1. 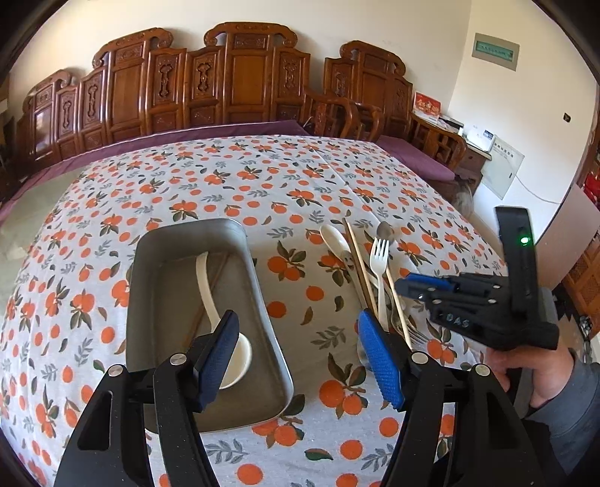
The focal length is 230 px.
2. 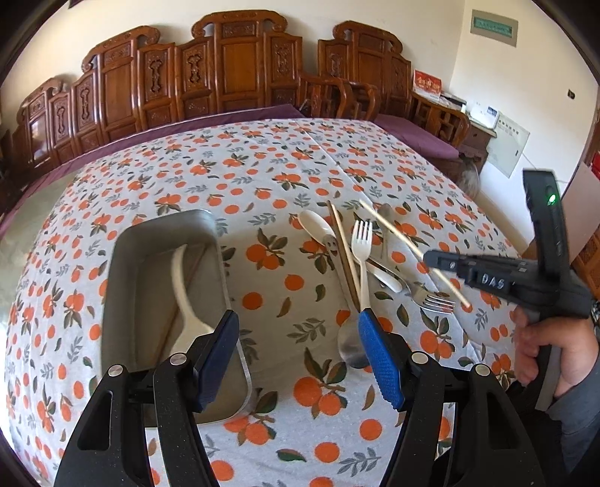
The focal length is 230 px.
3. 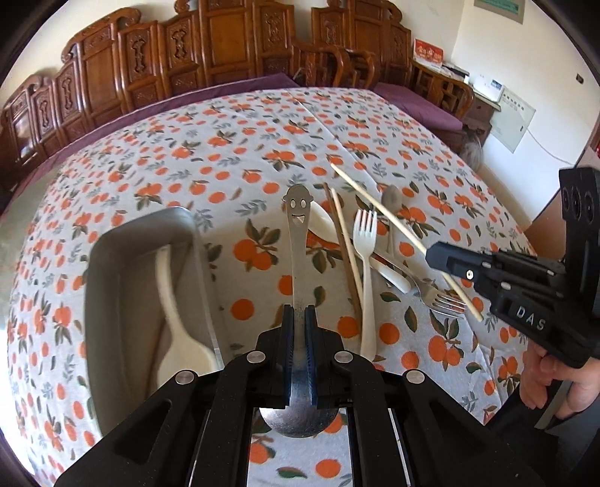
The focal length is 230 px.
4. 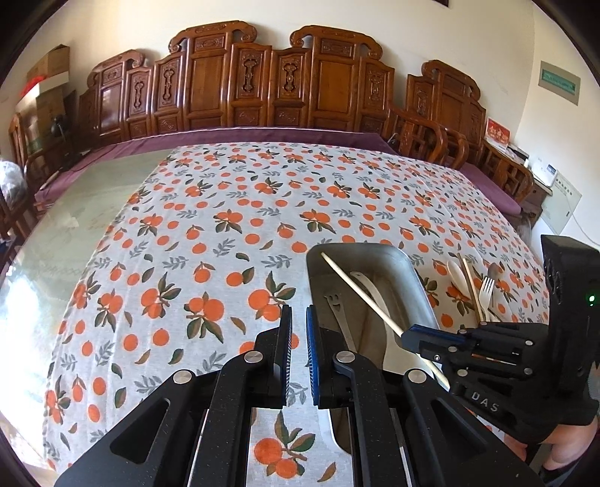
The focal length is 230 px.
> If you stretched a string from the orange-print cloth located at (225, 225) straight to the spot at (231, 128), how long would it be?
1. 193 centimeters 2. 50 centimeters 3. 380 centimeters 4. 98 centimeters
4.
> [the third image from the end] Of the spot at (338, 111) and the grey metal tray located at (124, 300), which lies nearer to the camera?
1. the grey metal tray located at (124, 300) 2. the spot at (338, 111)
1.
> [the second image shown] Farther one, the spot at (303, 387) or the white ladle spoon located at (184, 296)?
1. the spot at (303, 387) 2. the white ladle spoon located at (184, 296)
2.
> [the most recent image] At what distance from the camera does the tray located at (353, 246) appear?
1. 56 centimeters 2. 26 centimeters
2.
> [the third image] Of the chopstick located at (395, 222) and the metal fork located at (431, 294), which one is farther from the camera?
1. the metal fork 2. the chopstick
2.
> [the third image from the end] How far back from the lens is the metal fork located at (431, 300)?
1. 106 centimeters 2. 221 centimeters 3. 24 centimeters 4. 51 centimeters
3.
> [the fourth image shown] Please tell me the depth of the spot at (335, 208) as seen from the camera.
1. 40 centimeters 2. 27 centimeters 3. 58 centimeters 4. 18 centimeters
1.
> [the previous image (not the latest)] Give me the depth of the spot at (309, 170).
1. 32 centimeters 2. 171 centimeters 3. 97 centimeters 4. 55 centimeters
1.
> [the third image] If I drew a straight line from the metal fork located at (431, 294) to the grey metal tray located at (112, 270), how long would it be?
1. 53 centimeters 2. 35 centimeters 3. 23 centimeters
2.
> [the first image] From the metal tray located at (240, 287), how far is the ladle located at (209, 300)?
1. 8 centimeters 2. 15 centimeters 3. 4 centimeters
3.
